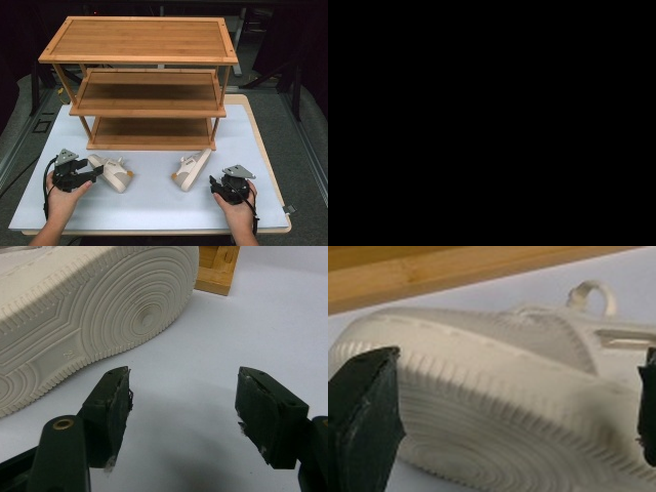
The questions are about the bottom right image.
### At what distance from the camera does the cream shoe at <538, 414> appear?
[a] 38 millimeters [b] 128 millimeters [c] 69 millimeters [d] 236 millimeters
b

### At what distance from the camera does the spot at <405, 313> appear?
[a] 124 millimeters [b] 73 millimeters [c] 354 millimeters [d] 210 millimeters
a

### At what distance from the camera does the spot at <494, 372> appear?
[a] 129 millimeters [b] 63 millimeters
a

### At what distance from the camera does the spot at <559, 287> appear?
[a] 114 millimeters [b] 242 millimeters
b

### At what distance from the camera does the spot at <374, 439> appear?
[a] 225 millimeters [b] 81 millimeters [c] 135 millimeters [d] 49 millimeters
b

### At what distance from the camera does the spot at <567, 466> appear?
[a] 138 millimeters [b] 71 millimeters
a

